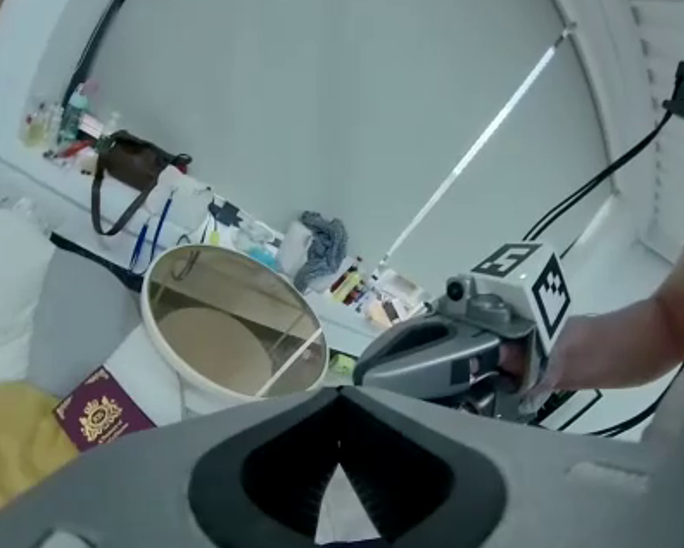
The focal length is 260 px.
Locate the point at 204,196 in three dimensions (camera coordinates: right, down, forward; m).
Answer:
(-0.486, -0.271, 0.838)

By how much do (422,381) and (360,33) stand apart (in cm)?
120.4

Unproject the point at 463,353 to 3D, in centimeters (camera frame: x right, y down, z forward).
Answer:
(8.4, 5.5, 16.7)

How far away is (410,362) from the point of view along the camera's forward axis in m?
0.170

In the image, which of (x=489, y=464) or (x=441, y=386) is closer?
(x=489, y=464)

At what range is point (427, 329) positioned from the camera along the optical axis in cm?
23.3

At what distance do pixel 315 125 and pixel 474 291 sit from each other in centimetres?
101.0

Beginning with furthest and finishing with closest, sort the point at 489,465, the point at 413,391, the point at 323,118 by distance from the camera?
the point at 323,118 > the point at 413,391 > the point at 489,465

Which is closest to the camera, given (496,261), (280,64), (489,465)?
(489,465)

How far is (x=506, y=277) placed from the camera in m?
0.191

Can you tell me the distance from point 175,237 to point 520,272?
102.7cm

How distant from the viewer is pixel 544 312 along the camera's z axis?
16.8cm

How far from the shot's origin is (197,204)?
0.843 meters

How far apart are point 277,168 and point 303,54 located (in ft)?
1.467

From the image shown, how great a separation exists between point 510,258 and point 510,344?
86mm

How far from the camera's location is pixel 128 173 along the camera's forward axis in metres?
0.774

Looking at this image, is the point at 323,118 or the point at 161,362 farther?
the point at 323,118

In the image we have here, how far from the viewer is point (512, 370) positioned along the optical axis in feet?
0.602

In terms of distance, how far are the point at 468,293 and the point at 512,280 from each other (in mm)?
43

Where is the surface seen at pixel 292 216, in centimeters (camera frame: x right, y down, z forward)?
(-23.4, -27.0, 120.4)

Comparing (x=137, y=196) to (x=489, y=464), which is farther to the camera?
(x=137, y=196)

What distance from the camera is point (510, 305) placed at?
18.5cm

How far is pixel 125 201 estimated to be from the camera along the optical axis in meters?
0.763
